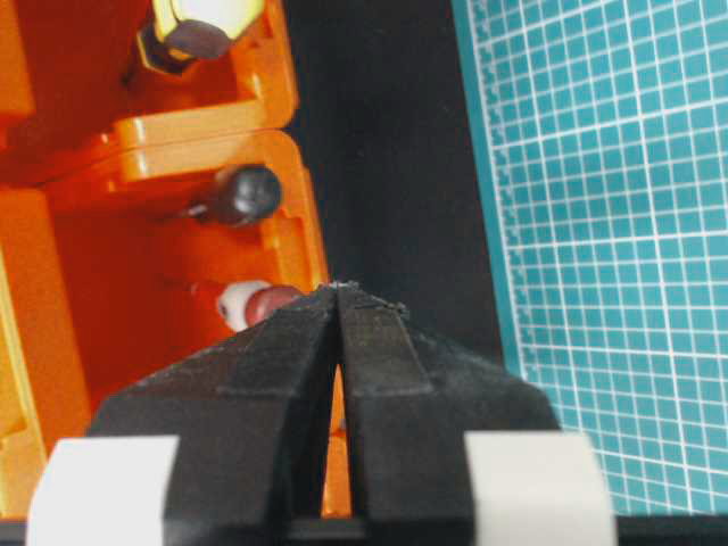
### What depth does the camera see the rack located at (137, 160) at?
9.2 inches.

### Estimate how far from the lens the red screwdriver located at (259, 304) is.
8.6 inches.

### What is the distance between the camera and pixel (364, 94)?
17.1 inches.

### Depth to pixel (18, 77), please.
8.5 inches.

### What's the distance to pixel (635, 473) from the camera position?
13.1 inches.

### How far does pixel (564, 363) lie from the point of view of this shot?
13.9 inches.

